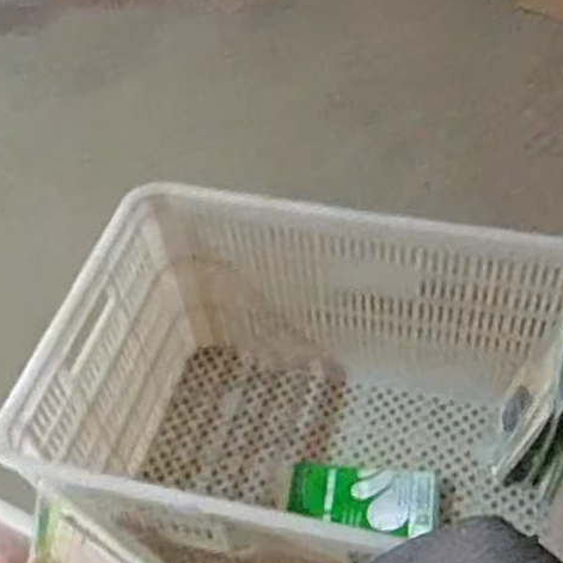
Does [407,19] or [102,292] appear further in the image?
[407,19]

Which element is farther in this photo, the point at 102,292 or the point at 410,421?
the point at 410,421

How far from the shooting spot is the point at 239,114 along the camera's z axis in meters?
1.60

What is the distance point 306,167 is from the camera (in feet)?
4.90

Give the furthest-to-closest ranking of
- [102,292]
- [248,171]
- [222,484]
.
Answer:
[248,171], [222,484], [102,292]

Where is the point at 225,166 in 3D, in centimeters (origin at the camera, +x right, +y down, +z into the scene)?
(-10.1, -20.7, 149.9)

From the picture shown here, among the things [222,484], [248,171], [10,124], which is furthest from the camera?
[10,124]

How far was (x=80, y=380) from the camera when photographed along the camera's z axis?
0.93 metres

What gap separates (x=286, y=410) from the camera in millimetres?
1139

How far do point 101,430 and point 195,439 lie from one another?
0.18 meters

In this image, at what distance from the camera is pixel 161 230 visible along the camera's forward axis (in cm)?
106.5

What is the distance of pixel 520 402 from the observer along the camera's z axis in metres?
0.99

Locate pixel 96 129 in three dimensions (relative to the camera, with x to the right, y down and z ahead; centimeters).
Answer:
(-36.4, -29.3, 163.8)

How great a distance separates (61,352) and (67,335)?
20 mm

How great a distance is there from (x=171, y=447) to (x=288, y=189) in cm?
57.1

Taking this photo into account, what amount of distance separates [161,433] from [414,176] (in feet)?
2.41

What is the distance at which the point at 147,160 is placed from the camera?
155.1cm

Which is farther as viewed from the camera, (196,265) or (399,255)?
(196,265)

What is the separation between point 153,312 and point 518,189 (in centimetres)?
82.9

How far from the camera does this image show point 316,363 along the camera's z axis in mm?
1192

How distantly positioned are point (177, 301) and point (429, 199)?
608mm

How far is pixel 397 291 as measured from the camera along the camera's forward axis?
3.359 ft

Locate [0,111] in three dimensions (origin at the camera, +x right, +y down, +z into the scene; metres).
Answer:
(-0.566, -0.335, 1.694)
